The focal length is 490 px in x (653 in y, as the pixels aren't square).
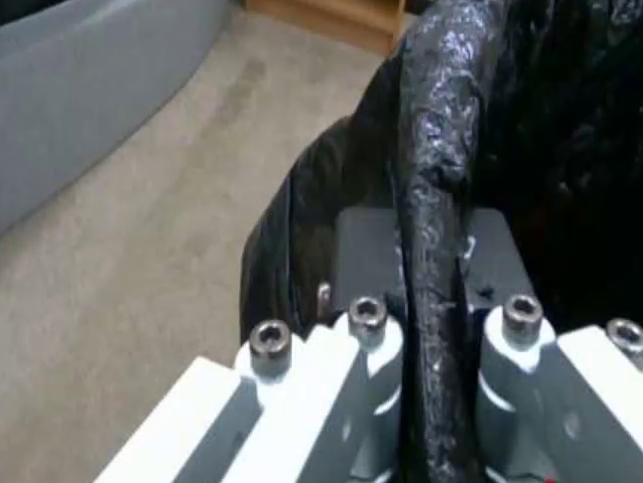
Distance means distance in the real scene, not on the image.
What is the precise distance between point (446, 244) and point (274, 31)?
1167 mm

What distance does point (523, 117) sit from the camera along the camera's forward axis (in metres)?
0.174

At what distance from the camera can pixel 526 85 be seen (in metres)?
0.165

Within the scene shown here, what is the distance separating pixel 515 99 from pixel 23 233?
0.676 m

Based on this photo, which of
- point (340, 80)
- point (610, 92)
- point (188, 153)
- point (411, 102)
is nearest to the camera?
point (411, 102)

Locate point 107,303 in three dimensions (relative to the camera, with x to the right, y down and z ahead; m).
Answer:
(-0.258, 0.055, 0.622)

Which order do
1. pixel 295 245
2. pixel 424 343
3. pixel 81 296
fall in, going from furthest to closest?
pixel 81 296 > pixel 295 245 > pixel 424 343

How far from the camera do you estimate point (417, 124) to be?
0.371 ft

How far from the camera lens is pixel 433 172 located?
0.350 feet

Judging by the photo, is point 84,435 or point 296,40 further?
point 296,40

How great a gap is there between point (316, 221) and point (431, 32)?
56mm

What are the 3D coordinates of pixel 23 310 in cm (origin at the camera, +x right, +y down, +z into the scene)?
(-34.1, 5.8, 59.6)

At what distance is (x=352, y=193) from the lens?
0.470ft

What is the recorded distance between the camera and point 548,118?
0.584 ft

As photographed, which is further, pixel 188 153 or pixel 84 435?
pixel 188 153

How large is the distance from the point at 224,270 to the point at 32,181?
0.859 ft

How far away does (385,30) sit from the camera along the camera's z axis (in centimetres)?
119.5

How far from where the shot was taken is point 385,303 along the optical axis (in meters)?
0.094

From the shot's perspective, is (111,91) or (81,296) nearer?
(81,296)

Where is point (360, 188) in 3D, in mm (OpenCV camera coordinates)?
(12, -12, 141)

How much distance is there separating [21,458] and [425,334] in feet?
1.718

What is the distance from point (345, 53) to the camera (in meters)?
1.192

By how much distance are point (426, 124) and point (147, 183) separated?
72.1cm
